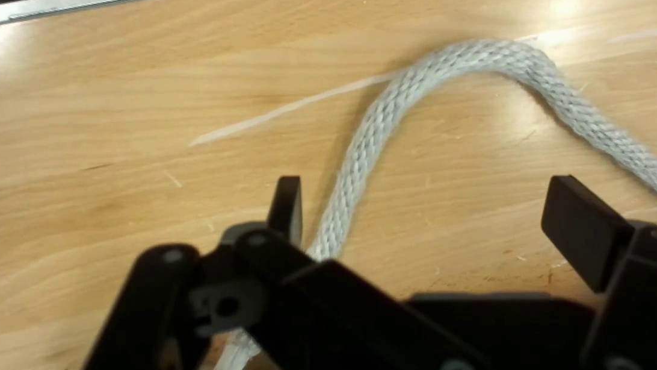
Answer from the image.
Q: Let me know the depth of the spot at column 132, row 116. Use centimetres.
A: 23.5 cm
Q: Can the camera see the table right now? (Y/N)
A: Y
